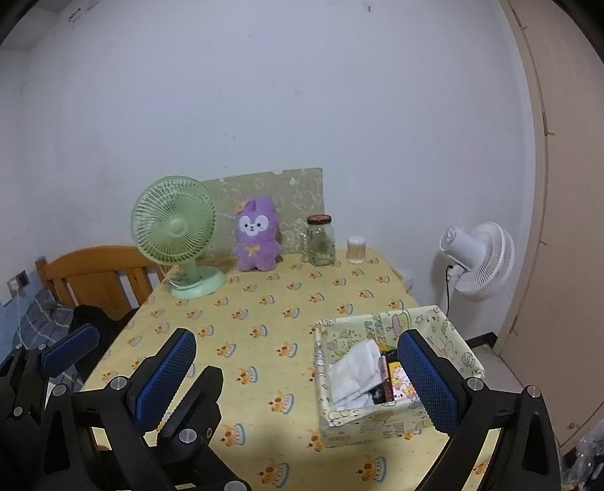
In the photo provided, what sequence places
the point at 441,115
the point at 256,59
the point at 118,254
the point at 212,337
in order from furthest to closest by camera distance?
the point at 118,254
the point at 441,115
the point at 256,59
the point at 212,337

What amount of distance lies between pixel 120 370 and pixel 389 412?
18.84 inches

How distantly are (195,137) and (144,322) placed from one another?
0.57 meters

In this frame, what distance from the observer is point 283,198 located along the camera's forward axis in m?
0.77

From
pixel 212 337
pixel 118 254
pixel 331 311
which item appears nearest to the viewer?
pixel 212 337

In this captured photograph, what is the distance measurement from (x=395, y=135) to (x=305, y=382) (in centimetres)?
75.1

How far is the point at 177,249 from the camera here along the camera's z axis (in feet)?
1.70

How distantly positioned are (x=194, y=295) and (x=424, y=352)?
626 mm

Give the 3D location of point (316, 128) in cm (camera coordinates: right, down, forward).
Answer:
(4.7, -36.2, 69.8)

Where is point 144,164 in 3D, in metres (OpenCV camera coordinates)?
(-0.536, -0.289, 0.684)

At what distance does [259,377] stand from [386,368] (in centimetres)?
20.5

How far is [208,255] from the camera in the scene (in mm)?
819

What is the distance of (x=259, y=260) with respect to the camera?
0.71 meters

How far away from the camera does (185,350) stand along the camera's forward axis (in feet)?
0.30

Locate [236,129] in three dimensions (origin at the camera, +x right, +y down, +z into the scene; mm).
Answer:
(-201, -364, 682)

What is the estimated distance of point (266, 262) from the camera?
71.4 cm

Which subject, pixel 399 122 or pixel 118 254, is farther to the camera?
pixel 118 254

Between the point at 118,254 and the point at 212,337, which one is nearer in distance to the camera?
the point at 212,337

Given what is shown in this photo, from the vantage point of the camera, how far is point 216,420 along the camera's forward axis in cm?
7.6

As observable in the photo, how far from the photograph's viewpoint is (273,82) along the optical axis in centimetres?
63.4

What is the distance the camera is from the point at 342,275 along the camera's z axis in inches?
25.89

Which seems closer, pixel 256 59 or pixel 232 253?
pixel 256 59

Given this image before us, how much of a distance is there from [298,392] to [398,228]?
0.67 metres
